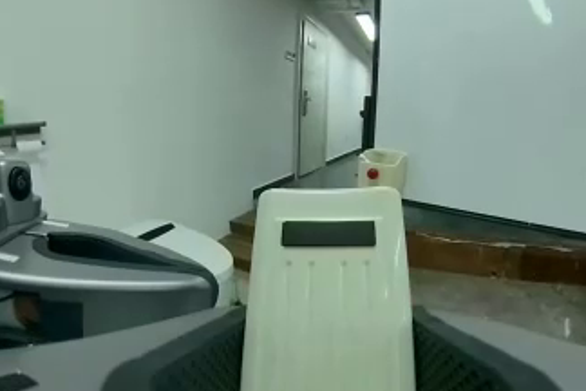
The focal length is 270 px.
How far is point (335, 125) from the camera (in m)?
4.23
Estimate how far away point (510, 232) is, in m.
1.89
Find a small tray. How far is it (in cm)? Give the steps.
Pixel: (378, 163)
Edge pixels: (358, 167), (405, 171)
Apparent size = √((405 − 358)² + (171 − 167)²) = 47 px
Real size ≈ 13.5 cm
Depth = focal length × real size ÷ apparent size = 270 × 13.5 ÷ 47 = 77.6 cm
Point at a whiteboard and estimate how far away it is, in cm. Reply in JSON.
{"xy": [565, 71], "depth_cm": 54.3}
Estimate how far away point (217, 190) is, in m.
2.16
